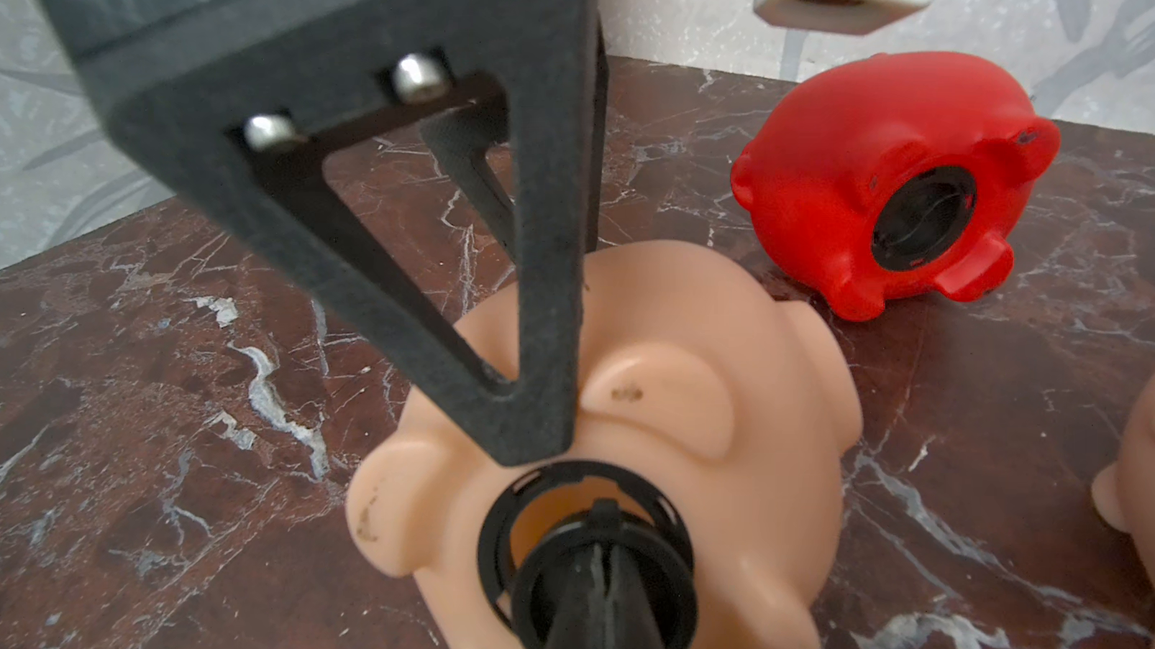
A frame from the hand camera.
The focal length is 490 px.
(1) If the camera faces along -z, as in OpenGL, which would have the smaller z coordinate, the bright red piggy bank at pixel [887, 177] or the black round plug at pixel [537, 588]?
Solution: the bright red piggy bank
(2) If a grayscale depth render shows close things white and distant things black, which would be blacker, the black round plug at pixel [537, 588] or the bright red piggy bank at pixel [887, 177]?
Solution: the bright red piggy bank
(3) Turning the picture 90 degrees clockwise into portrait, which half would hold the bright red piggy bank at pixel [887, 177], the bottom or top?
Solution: bottom
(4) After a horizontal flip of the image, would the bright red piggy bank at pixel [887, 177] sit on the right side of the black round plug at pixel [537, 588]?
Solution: no
